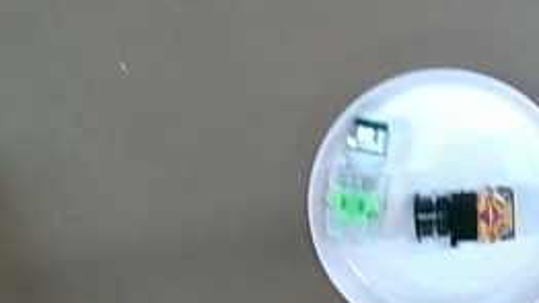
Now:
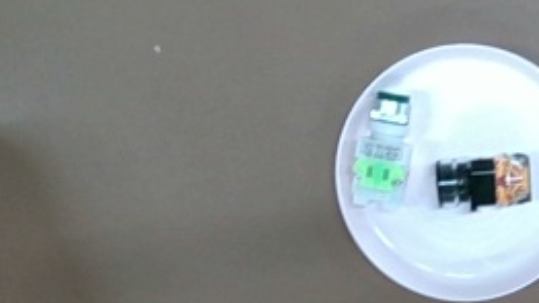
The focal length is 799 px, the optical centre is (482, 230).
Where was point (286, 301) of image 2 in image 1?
out of view
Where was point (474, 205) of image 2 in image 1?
[454, 240]
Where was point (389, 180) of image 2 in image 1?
[365, 212]
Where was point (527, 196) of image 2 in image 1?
[511, 232]
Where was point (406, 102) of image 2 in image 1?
[384, 129]
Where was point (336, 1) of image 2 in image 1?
[314, 20]
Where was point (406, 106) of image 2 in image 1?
[384, 134]
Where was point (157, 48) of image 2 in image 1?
[123, 65]
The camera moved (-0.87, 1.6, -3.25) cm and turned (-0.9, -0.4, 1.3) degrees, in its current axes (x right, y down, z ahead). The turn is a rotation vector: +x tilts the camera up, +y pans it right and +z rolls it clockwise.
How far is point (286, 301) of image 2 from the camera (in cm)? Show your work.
Same point in image 1: out of view, so can't triangulate
Estimated depth ≈ 61.0 cm
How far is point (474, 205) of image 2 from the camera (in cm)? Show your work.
Same point in image 1: (454, 240)
Lens distortion: small
Without the rotation = (454, 240) rotated by (0.9, 0.4, -1.3) degrees = (460, 228)
Parallax in y = 228 - 205 = 23 px
Pixels from centre = 228 - 230 = -2 px
Depth = (focal length * move down - pixels from centre * move ahead) / parallax = (799 * 1.6 - (-2) * (-3.25)) / 23 = (1278.4 - 6.5) / 23 = 1271.9 / 23 = 55.3 cm
